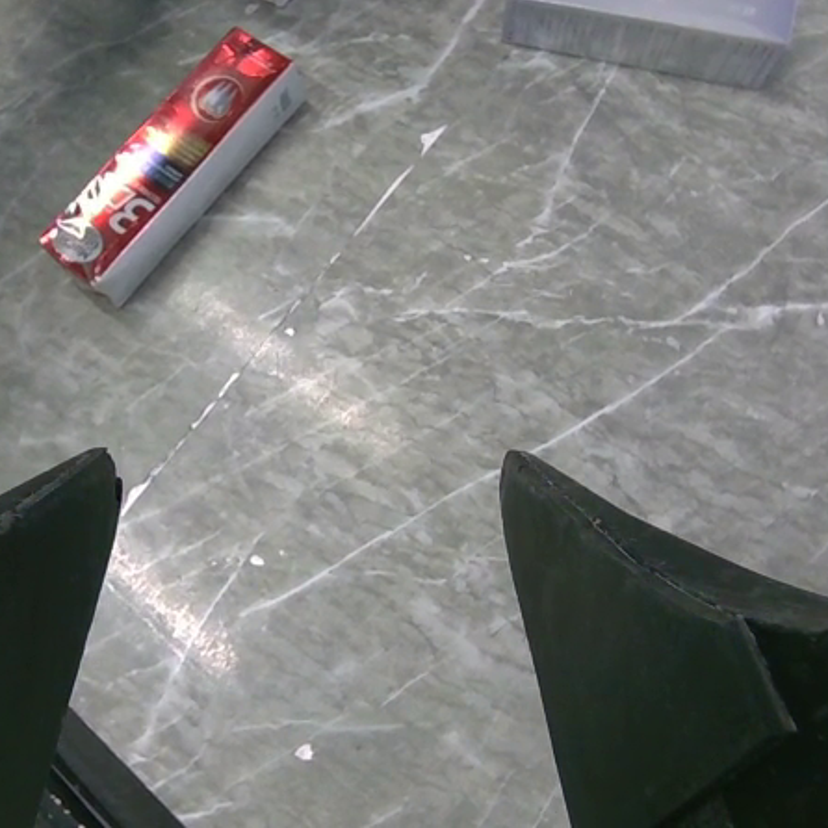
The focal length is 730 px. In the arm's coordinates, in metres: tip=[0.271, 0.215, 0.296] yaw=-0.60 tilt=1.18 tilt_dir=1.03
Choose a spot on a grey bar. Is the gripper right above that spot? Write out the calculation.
Grey bar: at (715, 30)
Going straight down, the gripper lands at: (400, 558)
Offset right in the picture ≈ 0.201 m
Offset up in the picture ≈ 0.302 m
Picture right, in the arm's axes = (cos(yaw), sin(yaw)) = (cos(-0.60), sin(-0.60)) = (0.825, -0.565)
Picture up, in the arm's axes = (-sin(yaw), cos(yaw)) = (0.565, 0.825)
Move = offset right × picture right + offset up × picture up = 0.201 × (0.825, -0.565) + 0.302 × (0.565, 0.825) = (0.336, 0.136) m
Goal = tip + move = (0.271, 0.215) + (0.336, 0.136) = (0.607, 0.351) m
Distance to move = √(0.336² + 0.136²) = 0.362 m
Lined up (within 0.02 m)? 0.362 ≥ 0.02, so no
